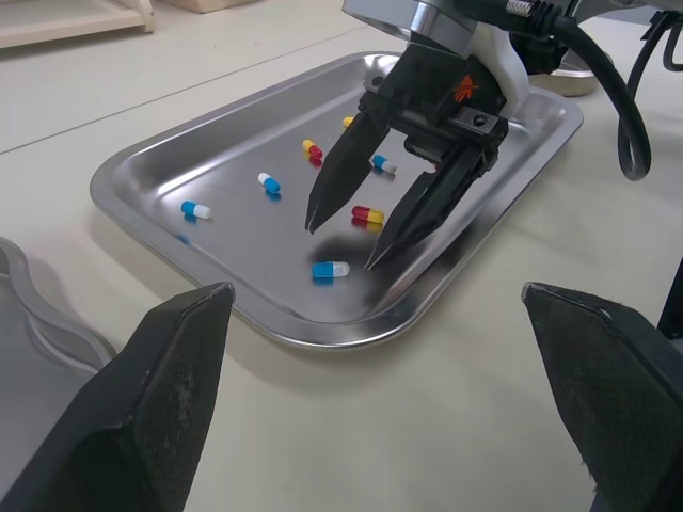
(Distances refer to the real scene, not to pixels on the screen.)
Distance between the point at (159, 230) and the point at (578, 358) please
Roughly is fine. approx 18 cm
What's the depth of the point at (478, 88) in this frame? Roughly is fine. 19 cm, roughly.
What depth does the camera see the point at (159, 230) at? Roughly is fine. I'd say 20 cm.
